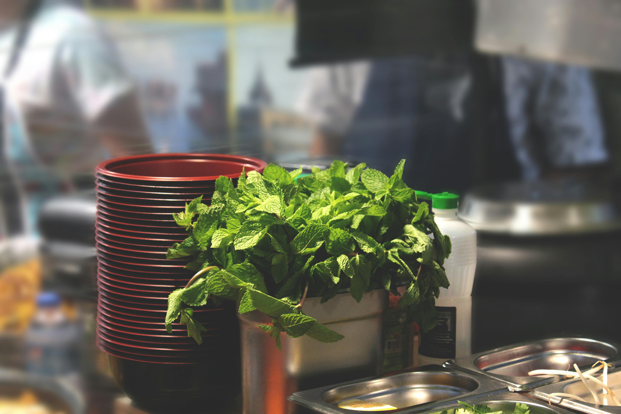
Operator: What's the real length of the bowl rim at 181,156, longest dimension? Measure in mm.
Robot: Maybe 186 mm.
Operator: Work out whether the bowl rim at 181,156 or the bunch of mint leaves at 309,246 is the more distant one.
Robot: Looks like the bowl rim.
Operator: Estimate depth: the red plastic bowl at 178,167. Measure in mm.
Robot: 1048 mm.
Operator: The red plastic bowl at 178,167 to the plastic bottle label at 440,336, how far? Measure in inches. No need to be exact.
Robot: 13 in or so.
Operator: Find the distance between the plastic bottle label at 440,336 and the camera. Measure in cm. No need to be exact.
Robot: Approximately 103 cm.
